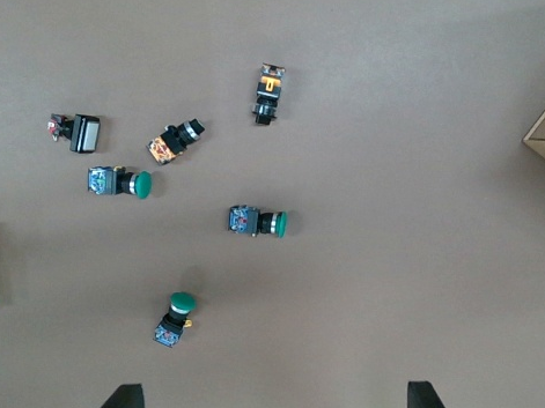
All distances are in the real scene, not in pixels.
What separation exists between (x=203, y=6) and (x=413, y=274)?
1.560 feet

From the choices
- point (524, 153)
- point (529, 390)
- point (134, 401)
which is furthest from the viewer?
point (529, 390)

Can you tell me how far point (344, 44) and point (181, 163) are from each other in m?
0.28

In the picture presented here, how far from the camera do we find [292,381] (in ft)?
2.28

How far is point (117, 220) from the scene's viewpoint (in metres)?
0.67

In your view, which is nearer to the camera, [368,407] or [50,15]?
[50,15]

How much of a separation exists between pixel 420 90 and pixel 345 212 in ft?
0.65

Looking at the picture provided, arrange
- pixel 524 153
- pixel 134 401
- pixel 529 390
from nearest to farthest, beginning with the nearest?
1. pixel 134 401
2. pixel 524 153
3. pixel 529 390

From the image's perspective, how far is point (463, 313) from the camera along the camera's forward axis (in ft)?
2.15

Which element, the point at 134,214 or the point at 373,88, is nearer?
the point at 373,88

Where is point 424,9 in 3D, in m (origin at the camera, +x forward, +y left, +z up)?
(0.589, -0.201, 0.257)

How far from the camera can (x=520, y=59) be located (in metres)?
0.59

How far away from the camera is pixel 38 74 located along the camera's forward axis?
64.1 centimetres

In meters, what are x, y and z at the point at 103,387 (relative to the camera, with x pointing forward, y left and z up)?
(0.717, 0.269, -0.294)

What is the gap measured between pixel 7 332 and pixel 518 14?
87.5cm

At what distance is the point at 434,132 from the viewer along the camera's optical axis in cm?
61.5

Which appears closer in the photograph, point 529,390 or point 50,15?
point 50,15

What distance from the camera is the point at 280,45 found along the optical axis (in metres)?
0.61

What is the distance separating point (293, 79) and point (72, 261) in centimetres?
42.0

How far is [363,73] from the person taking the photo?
23.96 inches

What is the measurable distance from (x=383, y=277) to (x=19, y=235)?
54.2cm

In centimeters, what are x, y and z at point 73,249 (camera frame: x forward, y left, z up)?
(68.0, 29.3, -6.8)

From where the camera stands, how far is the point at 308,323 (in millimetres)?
675
